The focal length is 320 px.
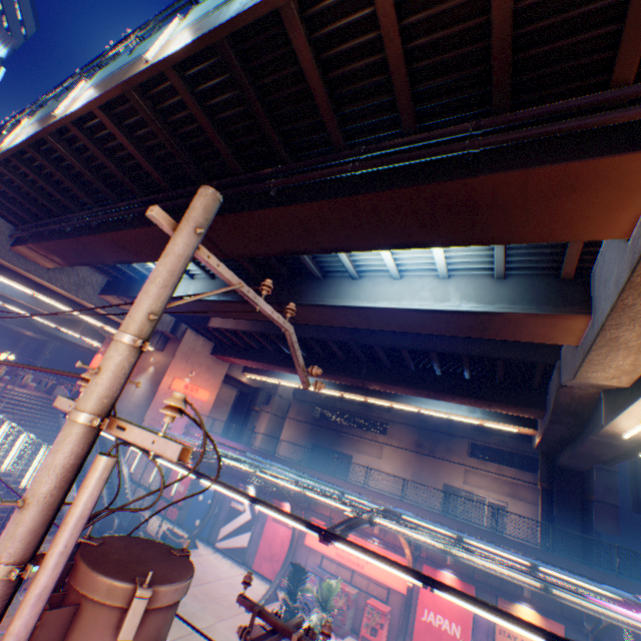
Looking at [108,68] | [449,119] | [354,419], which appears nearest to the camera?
[449,119]

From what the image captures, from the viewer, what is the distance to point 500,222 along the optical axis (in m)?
7.06

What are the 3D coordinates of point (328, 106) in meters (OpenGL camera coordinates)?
(0.17, 4.82, -7.22)

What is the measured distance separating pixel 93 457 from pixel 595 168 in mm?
30287

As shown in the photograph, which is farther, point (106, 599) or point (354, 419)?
point (354, 419)

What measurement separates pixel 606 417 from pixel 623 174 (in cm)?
1110

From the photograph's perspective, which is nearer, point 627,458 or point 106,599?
point 106,599

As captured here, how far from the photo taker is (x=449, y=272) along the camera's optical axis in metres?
11.6

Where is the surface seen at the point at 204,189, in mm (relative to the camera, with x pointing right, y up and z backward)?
(-972, 1098, -2693)

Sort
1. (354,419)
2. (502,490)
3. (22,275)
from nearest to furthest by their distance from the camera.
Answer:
(22,275) → (502,490) → (354,419)

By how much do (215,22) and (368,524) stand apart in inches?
539

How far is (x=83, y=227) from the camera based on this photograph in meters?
15.0

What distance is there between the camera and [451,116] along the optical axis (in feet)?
22.4

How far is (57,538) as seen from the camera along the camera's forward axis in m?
1.84

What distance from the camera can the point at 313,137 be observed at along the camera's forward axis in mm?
8266

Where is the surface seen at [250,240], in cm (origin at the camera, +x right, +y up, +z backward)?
(-232, 266, -1069)

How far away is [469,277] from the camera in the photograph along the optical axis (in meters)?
11.2

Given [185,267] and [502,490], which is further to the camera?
[502,490]

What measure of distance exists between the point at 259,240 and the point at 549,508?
2795 centimetres

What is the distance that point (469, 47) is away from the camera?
19.0ft

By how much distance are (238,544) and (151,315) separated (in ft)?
84.8

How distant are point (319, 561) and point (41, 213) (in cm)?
2524

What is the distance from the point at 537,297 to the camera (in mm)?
9938
